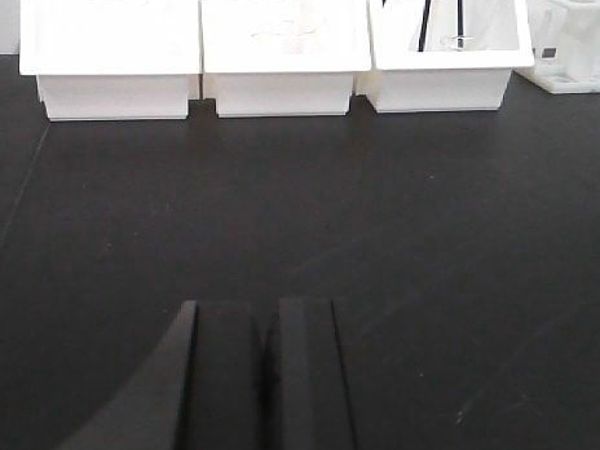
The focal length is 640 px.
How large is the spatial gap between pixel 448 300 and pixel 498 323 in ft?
0.102

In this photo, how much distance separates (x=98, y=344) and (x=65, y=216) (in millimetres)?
138

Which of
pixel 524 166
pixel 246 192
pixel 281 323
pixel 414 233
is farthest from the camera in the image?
pixel 524 166

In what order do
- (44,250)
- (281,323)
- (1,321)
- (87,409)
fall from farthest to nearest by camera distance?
(44,250)
(1,321)
(87,409)
(281,323)

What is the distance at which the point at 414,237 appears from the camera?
45.1cm

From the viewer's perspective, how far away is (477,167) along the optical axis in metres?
0.549

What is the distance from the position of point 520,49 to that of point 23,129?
1.549ft

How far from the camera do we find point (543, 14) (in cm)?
77.0

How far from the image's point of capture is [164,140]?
561mm

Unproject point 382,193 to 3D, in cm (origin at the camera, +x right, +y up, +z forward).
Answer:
(6.4, 2.5, 50.2)

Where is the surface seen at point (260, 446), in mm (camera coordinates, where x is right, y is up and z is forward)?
(-5, -28, 82)

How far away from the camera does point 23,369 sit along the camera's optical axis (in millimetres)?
325

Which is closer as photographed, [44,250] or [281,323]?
[281,323]

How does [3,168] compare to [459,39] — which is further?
[459,39]

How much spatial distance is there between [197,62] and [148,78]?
48 mm

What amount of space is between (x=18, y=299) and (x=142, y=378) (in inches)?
12.39

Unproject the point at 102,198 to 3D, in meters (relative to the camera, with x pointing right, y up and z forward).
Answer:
(-0.148, 0.020, 0.471)

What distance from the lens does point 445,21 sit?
2.279 ft

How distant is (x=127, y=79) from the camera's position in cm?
56.6

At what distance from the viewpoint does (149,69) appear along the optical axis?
55.2 cm

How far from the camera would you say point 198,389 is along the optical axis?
0.295ft

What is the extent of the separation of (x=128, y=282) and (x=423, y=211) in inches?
8.72

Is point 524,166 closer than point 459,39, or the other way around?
point 524,166
